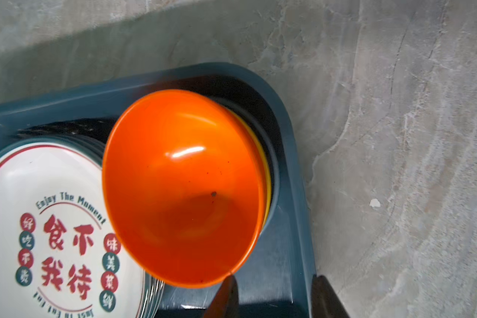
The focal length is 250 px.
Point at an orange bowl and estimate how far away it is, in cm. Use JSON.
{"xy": [183, 164], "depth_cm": 17.9}
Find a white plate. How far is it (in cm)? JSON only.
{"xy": [41, 246], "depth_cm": 23.8}
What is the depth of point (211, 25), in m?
0.232
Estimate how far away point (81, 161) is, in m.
0.211
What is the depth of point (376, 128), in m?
0.211
